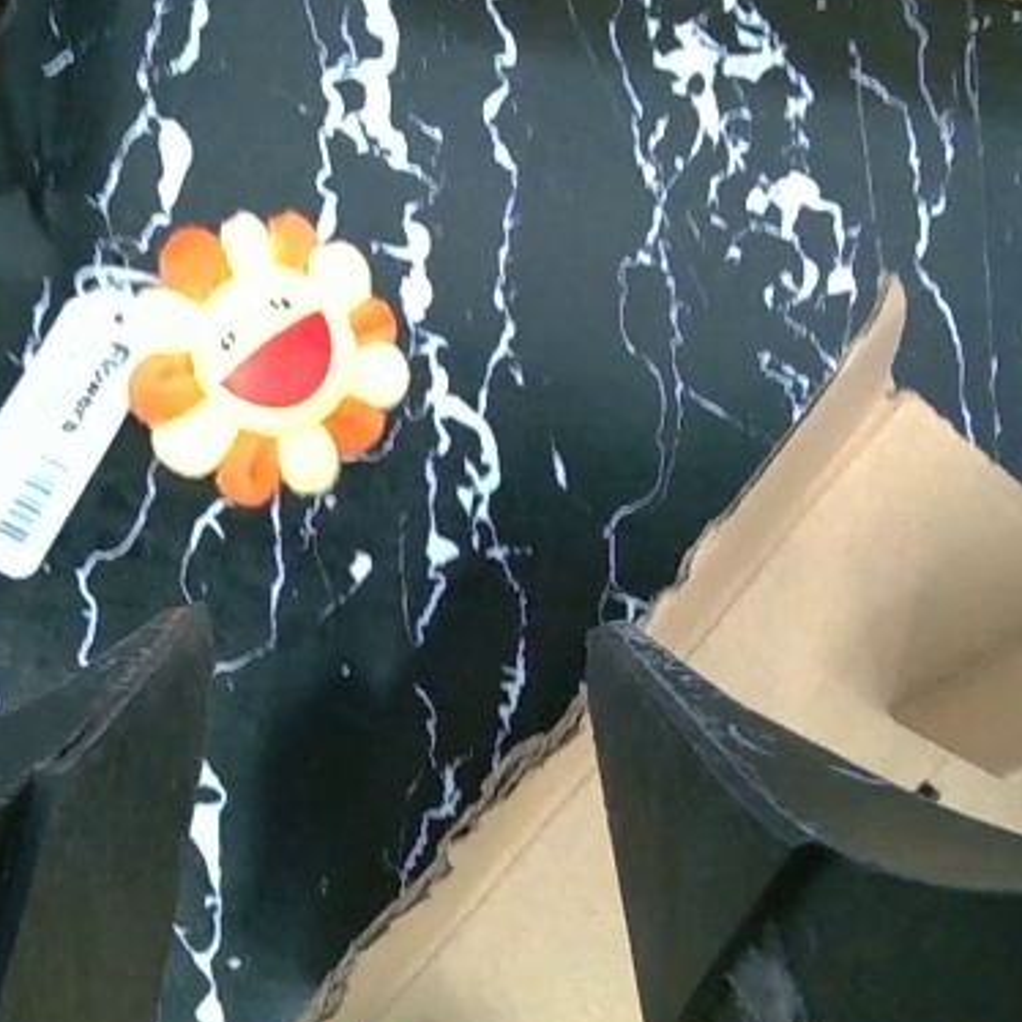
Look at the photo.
To slide the orange flower toy toward the centre of the photo, which side of it should I push, right or left?
Answer:
left
To tow the orange flower toy closer to the centre of the photo, which side of it should the rope be tied to, left or right?
Answer:
right
